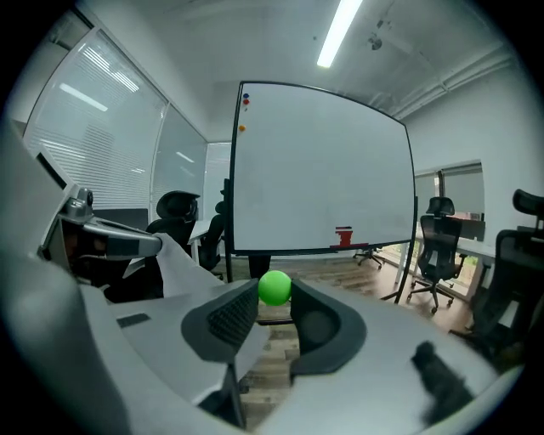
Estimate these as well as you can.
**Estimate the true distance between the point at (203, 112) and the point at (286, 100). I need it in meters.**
It comes to 2.449 meters.

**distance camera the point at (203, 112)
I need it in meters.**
Roughly 1.889 meters from the viewpoint.

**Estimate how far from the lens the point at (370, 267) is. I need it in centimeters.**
209.2 centimeters from the camera.

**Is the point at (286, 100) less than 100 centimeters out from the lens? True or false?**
true

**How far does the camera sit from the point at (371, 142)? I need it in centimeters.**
Approximately 57.1 centimeters.

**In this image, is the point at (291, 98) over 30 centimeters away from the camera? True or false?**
true

